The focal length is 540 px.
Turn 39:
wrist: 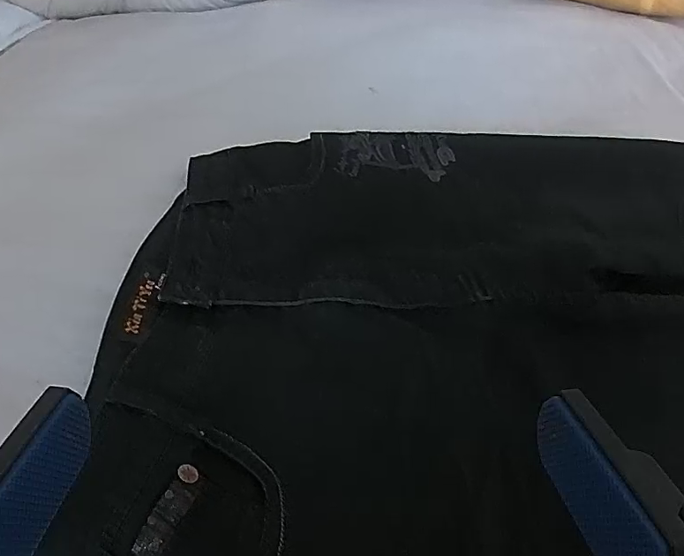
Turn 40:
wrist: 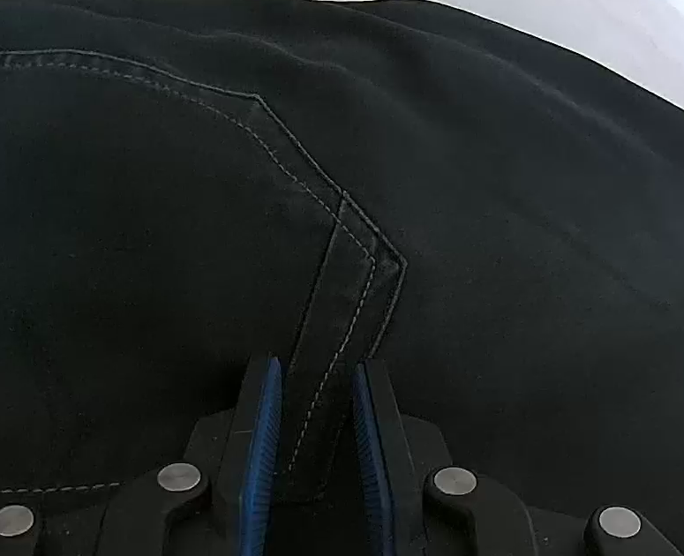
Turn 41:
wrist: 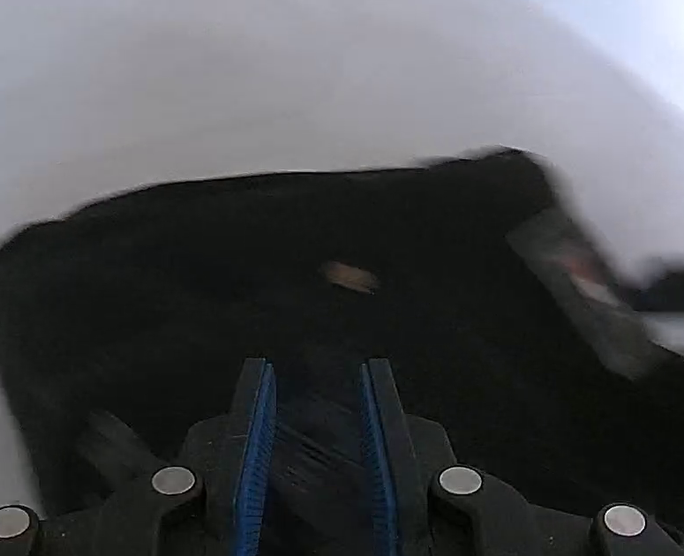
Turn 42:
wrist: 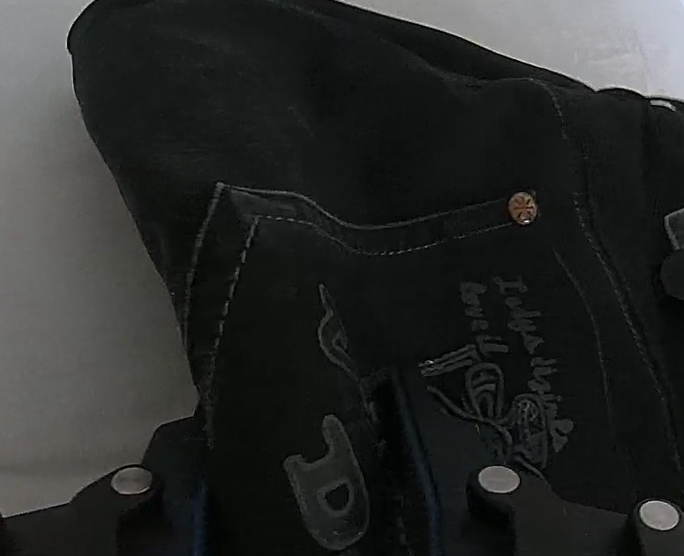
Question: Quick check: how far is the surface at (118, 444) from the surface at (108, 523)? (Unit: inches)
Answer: 5 in

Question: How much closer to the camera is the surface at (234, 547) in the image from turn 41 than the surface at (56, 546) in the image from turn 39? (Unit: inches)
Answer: 6 in

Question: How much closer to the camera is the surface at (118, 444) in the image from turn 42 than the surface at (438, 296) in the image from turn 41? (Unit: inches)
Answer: 2 in

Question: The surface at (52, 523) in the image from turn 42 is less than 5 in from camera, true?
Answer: yes

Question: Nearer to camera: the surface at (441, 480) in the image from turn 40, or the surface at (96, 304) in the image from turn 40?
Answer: the surface at (441, 480) in the image from turn 40

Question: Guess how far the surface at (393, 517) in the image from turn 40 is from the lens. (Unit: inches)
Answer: 3 in

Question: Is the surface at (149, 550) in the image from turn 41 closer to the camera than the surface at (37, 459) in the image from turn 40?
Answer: yes

